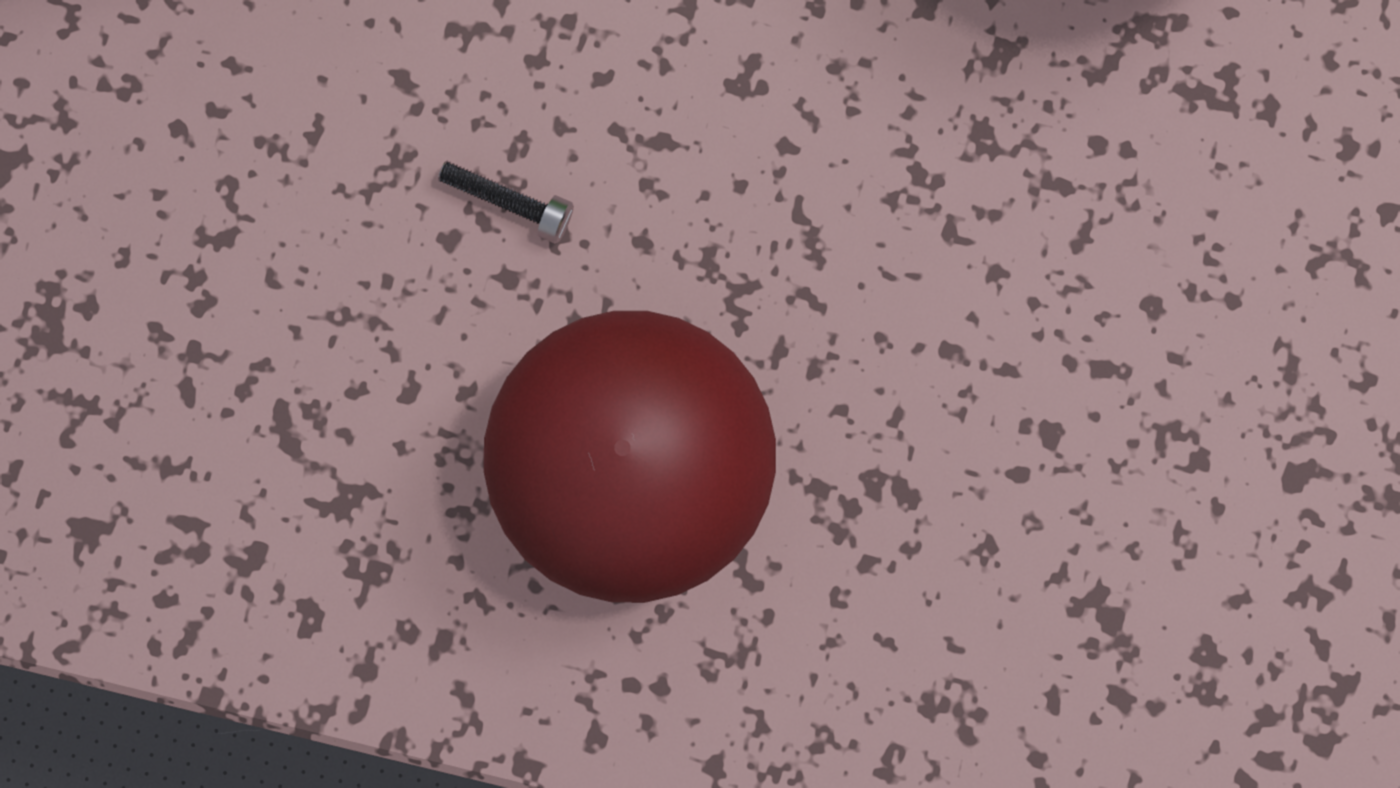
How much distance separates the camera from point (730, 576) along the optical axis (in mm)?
362

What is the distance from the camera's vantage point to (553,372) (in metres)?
0.32

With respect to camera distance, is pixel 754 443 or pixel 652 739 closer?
pixel 754 443

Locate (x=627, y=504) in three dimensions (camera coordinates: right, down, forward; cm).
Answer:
(-1.3, 2.0, 30.9)

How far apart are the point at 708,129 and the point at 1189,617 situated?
144 millimetres

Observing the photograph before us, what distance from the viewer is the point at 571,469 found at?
0.31m

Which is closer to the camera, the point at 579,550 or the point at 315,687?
the point at 579,550

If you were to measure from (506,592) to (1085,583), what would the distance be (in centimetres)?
12.1

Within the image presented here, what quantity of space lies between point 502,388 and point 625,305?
4.7 centimetres

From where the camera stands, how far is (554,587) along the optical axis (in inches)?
14.28

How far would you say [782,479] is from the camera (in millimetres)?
364

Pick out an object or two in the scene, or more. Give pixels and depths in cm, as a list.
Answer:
- ball [629,456]: 30.8 cm

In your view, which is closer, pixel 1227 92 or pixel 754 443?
pixel 754 443

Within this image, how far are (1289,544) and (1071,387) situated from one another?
5.6 centimetres

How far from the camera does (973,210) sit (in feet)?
1.21

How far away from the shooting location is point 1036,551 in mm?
362

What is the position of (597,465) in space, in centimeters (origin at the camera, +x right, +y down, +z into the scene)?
(-1.8, 1.3, 30.8)

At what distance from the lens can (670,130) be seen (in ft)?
1.22
